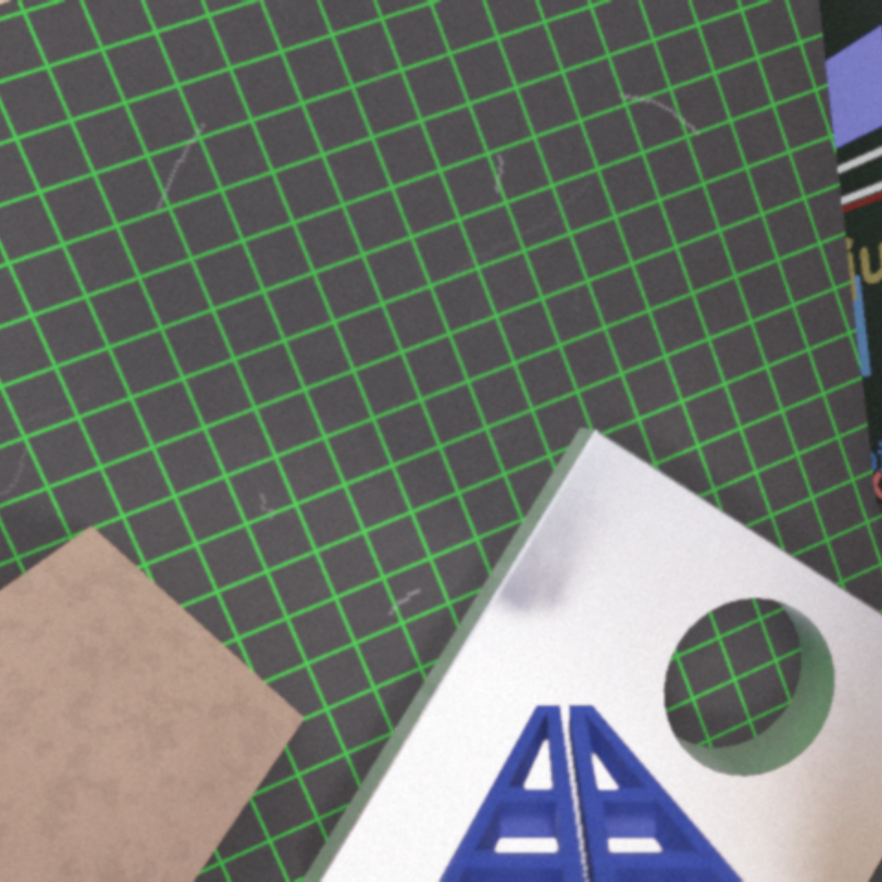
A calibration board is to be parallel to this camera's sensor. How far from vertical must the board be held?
approximately 86 degrees
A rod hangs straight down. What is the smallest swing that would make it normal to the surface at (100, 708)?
approximately 55 degrees
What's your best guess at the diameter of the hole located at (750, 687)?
approximately 36 millimetres
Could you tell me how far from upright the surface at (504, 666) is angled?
approximately 90 degrees
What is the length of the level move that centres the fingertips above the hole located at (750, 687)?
approximately 43 millimetres
